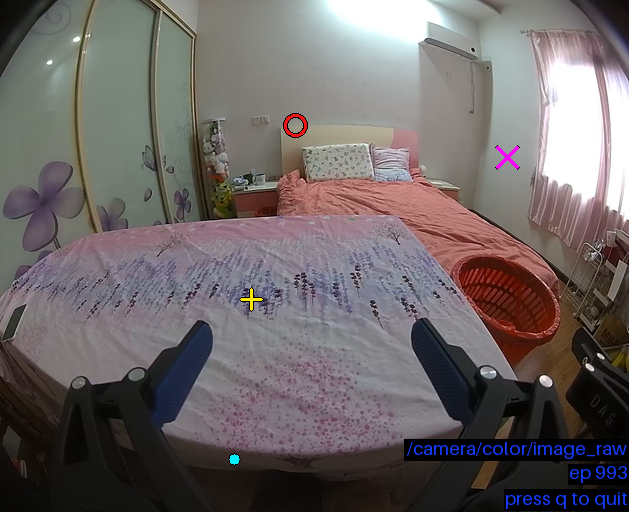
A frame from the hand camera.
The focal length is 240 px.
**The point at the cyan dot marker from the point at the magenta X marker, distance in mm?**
3401

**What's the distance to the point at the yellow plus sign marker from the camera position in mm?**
363

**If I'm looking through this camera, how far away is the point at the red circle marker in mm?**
2154

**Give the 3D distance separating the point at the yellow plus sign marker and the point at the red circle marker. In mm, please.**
2263

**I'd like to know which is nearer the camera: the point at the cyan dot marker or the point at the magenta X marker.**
point at the cyan dot marker

